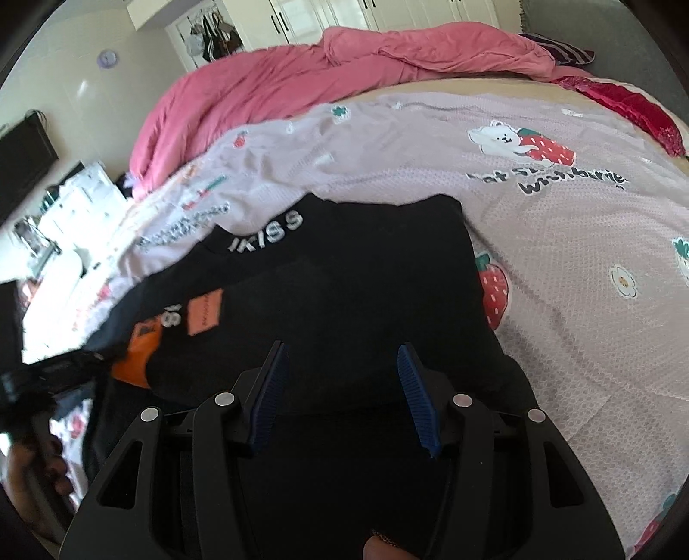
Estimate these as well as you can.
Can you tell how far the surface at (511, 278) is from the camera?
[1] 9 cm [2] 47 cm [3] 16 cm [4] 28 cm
3
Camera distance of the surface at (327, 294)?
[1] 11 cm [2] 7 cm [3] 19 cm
3
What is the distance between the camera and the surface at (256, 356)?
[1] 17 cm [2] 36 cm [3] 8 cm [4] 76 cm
1
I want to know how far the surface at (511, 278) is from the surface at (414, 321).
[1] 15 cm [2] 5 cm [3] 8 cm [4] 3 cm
3
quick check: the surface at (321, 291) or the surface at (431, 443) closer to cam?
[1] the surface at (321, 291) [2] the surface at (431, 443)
2
